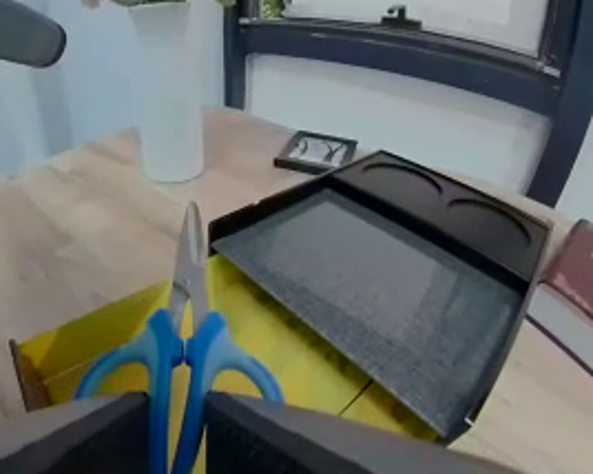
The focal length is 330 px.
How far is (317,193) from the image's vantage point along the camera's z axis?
33.2cm

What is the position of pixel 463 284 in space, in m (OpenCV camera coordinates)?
(0.126, 0.035, 0.257)

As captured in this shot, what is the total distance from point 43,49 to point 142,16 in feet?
0.907

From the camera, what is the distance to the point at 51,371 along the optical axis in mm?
183

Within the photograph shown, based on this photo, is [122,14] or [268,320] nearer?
[268,320]

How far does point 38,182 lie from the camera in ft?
1.340

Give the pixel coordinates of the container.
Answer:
(333, 359)

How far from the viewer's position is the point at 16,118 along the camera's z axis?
3.069ft

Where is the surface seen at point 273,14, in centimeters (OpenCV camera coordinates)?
(-3.6, -75.8, 104.1)

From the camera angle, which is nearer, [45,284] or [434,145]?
[45,284]

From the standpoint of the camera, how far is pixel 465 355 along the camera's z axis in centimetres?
20.4

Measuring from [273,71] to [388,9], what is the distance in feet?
1.296

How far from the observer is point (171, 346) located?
0.367 feet

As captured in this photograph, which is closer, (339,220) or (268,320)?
(268,320)

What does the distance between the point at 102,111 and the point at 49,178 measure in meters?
0.836

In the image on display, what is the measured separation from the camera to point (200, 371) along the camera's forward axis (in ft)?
0.367

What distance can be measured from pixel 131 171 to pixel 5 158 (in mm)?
1015

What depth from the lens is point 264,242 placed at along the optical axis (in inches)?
10.38
